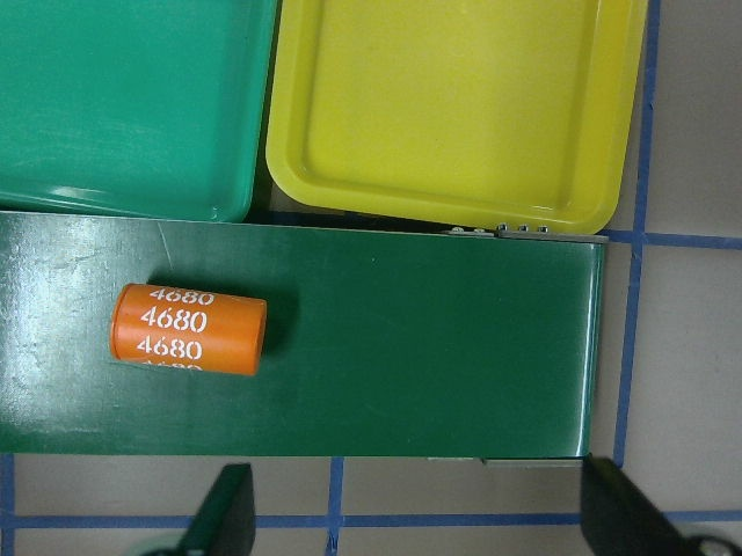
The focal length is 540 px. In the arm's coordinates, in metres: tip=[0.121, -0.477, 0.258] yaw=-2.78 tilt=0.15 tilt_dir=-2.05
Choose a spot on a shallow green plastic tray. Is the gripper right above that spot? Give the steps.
Shallow green plastic tray: pixel (132, 99)
Spot straight below the gripper: (359, 364)
Error right in the picture ≈ -0.155 m
Error up in the picture ≈ 0.188 m
Picture right, in the arm's axes = (cos(yaw), sin(yaw)) = (cos(-2.78), sin(-2.78)) = (-0.935, -0.354)
Picture up, in the arm's axes = (-sin(yaw), cos(yaw)) = (0.354, -0.935)
Move = error right × picture right + error up × picture up = -0.155 × (-0.935, -0.354) + 0.188 × (0.354, -0.935) = (0.211, -0.121) m
New position = tip + move = (0.121, -0.477) + (0.211, -0.121) = (0.332, -0.598) m
Distance to move = √(0.211² + (-0.121)²) = 0.243 m
Lined up (within 0.02 m)? 0.243 ≥ 0.02, so no
